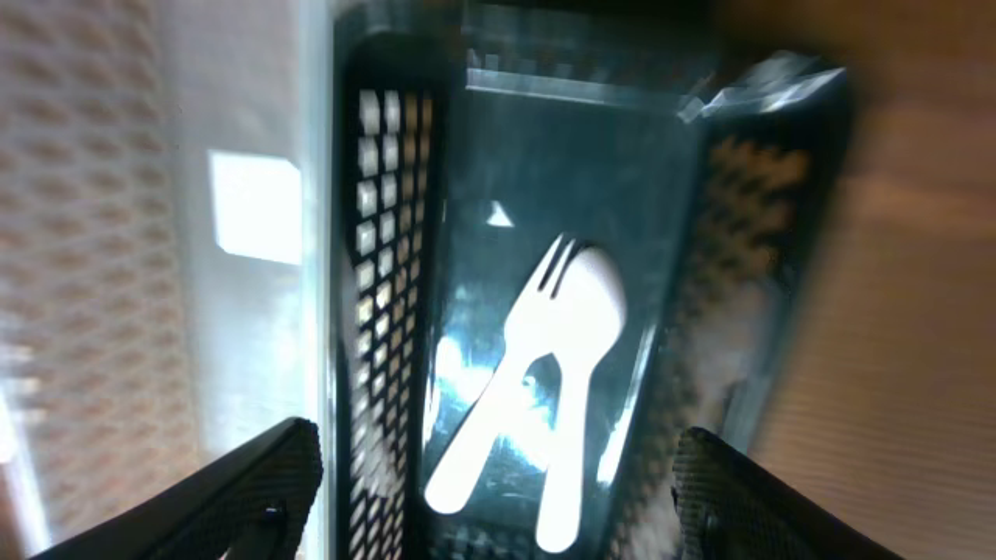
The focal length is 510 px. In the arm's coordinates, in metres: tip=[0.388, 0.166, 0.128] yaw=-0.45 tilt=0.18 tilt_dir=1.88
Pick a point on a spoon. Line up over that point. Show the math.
Spoon: at (589, 294)
Spot straight below the gripper: (533, 270)
Offset right in the image ≈ 0.024 m
Offset up in the image ≈ -0.009 m
Image right, in the arm's axes = (cos(yaw), sin(yaw)) = (cos(-0.45), sin(-0.45)) = (0.900, -0.435)
Image up, in the arm's axes = (-sin(yaw), cos(yaw)) = (0.435, 0.900)
Move = offset right × image right + offset up × image up = 0.024 × (0.900, -0.435) + (-0.009) × (0.435, 0.900) = (0.018, -0.019) m
New position = tip + move = (0.388, 0.166) + (0.018, -0.019) = (0.406, 0.147) m
Length of the move = √(0.018² + (-0.019)²) = 0.026 m
Lined up before moving (within 0.02 m)? 0.026 ≥ 0.02, so no
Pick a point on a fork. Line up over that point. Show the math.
Fork: at (531, 324)
Spot straight below the gripper: (533, 270)
Offset right in the image ≈ 0.000 m
Offset up in the image ≈ -0.025 m
Image right, in the arm's axes = (cos(yaw), sin(yaw)) = (cos(-0.45), sin(-0.45)) = (0.900, -0.435)
Image up, in the arm's axes = (-sin(yaw), cos(yaw)) = (0.435, 0.900)
Move = offset right × image right + offset up × image up = 0.000 × (0.900, -0.435) + (-0.025) × (0.435, 0.900) = (-0.011, -0.023) m
New position = tip + move = (0.388, 0.166) + (-0.011, -0.023) = (0.377, 0.143) m
Length of the move = √((-0.011)² + (-0.023)²) = 0.025 m
Lined up before moving (within 0.02 m)? 0.025 ≥ 0.02, so no
